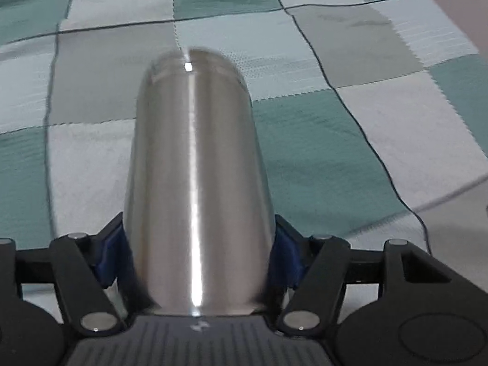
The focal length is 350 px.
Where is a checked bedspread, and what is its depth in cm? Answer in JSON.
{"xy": [18, 21], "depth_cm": 28.0}
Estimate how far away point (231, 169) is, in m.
0.121
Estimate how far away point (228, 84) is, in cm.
14.6
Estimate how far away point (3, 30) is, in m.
0.271
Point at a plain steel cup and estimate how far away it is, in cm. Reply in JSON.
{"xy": [196, 177], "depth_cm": 11.7}
